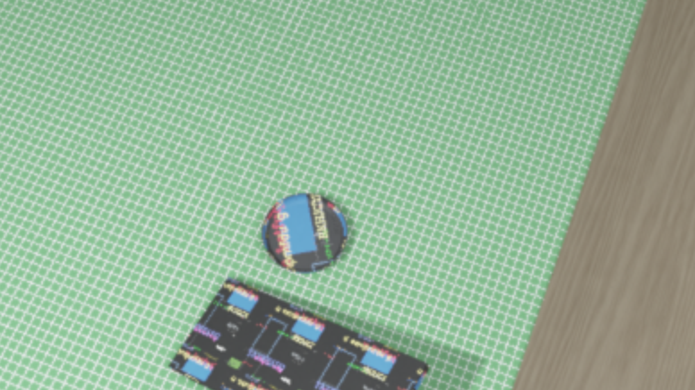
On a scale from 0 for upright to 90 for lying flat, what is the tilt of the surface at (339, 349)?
Approximately 70 degrees

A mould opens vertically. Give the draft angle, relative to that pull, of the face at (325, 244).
Approximately 90 degrees

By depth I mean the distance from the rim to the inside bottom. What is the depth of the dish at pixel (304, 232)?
Approximately 1 centimetre

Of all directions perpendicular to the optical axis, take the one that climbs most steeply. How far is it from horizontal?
Approximately 25 degrees

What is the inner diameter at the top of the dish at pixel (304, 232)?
Approximately 8 centimetres

